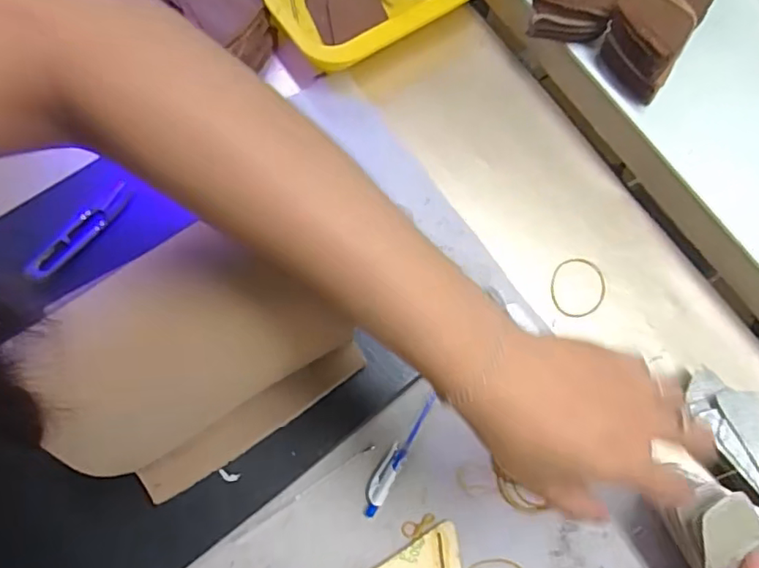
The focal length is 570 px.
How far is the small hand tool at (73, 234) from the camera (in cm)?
44.4
